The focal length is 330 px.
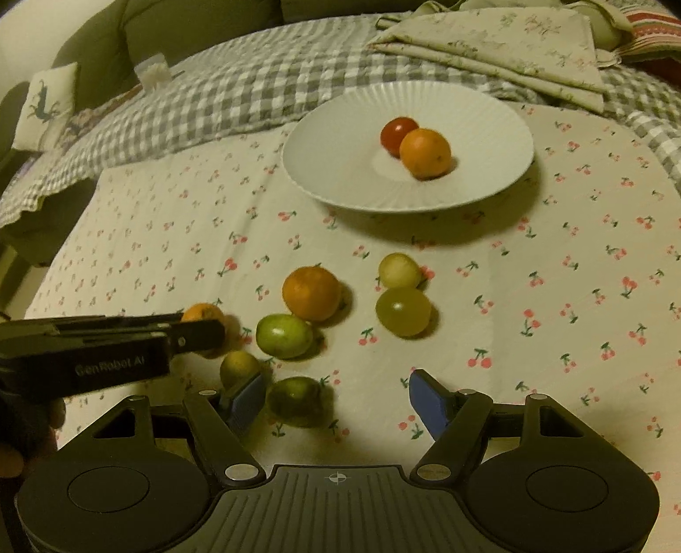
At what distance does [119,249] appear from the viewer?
32.8cm

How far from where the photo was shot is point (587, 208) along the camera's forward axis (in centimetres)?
20.6

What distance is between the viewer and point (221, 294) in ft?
0.804

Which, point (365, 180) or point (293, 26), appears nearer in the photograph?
point (365, 180)

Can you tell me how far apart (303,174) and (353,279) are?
0.316 feet

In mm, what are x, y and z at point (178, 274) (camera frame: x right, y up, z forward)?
(-146, 4, 270)

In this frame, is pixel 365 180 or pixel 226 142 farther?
pixel 226 142

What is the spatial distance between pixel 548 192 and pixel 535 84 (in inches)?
6.53

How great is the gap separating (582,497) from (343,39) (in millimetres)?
572

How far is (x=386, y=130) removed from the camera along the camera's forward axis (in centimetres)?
27.0

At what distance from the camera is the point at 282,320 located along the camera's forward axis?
192 mm

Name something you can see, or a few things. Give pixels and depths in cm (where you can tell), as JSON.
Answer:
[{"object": "orange", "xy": [202, 312]}, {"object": "dark green fruit", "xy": [294, 400], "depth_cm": 16.1}, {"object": "plate", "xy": [338, 170], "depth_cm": 27.3}]

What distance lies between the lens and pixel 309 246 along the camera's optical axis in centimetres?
25.1

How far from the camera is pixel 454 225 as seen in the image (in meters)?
0.232

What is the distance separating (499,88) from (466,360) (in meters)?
0.294

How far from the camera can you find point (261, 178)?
317mm

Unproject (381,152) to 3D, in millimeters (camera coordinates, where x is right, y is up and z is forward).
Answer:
(38, 118, 295)

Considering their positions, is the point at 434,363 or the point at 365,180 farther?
the point at 365,180
